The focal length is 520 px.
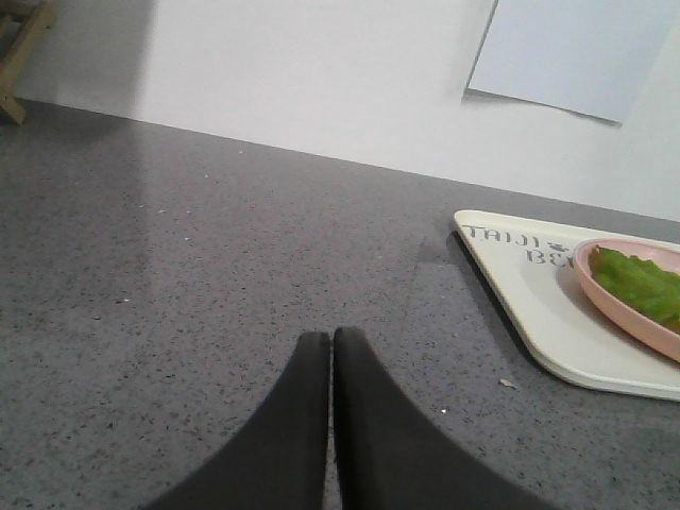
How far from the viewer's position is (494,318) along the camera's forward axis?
0.38 m

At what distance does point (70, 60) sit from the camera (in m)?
0.66

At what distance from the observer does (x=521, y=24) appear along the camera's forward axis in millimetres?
623

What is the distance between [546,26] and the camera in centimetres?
62.3

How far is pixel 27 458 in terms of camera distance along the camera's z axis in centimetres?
20.5

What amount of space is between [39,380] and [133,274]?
0.11m

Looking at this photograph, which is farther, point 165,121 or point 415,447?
point 165,121

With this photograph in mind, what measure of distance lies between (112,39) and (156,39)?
0.06 metres

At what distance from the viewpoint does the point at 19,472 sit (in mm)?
199

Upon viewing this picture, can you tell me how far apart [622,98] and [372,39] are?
321mm

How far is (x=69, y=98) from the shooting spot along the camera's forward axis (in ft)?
2.24

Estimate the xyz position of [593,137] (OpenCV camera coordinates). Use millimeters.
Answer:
(344, -121, 686)

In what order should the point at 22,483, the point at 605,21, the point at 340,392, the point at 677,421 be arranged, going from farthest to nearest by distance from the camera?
the point at 605,21 > the point at 677,421 > the point at 22,483 > the point at 340,392

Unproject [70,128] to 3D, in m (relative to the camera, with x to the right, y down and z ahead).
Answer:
(-0.293, -0.117, 0.598)

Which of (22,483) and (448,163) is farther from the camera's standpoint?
(448,163)

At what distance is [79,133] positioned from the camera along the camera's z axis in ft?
1.92

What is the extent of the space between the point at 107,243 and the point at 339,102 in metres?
0.39

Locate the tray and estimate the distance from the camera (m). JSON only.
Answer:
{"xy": [531, 304], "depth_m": 0.409}
